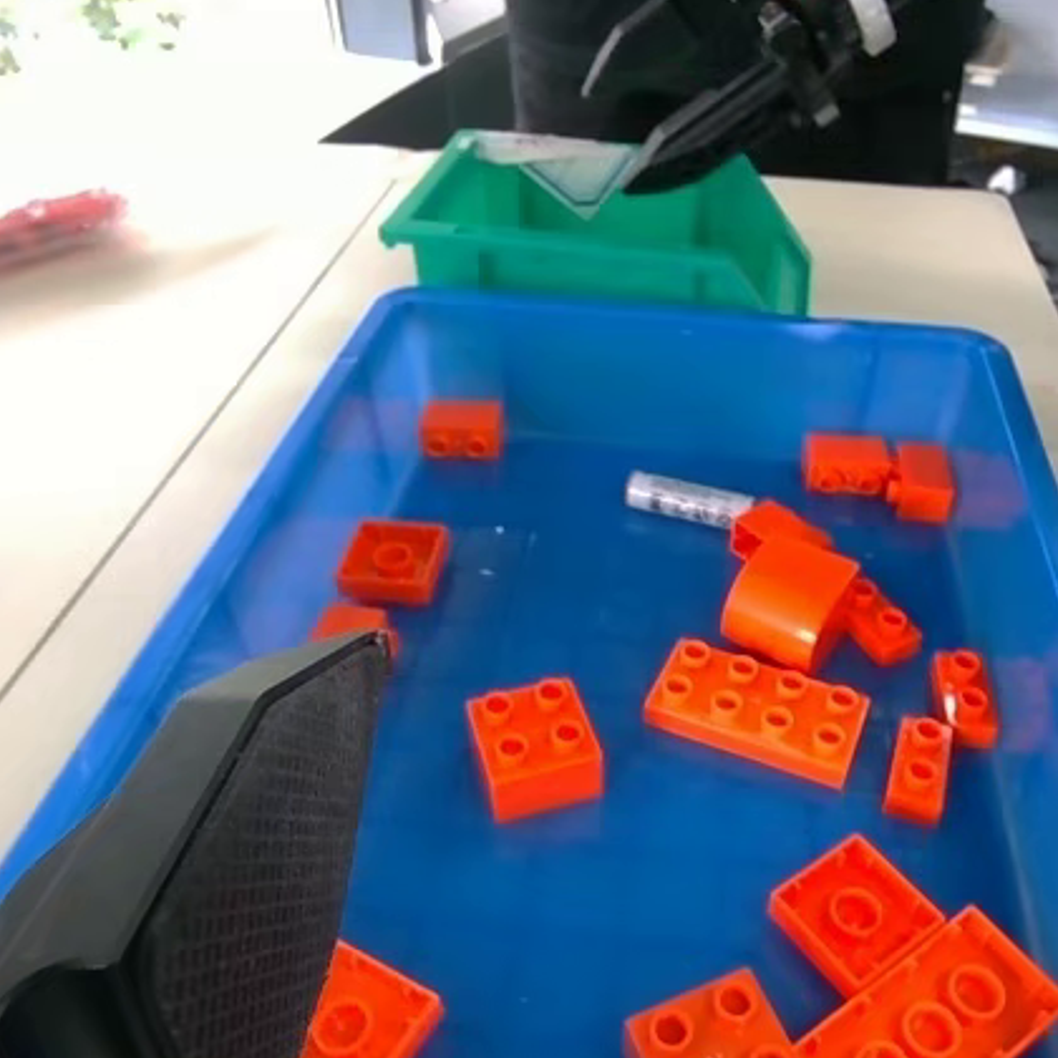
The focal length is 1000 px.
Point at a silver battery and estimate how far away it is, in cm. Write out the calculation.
Pixel: (666, 497)
Edge pixels: (628, 488), (739, 513)
Size in the image = sqrt((739 - 628)^2 + (513 - 488)^2) = 114 px
Real size ≈ 4.0 cm
Depth = focal length * real size / size in the image = 1000 * 4.0 / 114 = 35.1 cm
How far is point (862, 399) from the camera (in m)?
0.378
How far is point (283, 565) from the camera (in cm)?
28.4
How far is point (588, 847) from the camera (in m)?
0.260
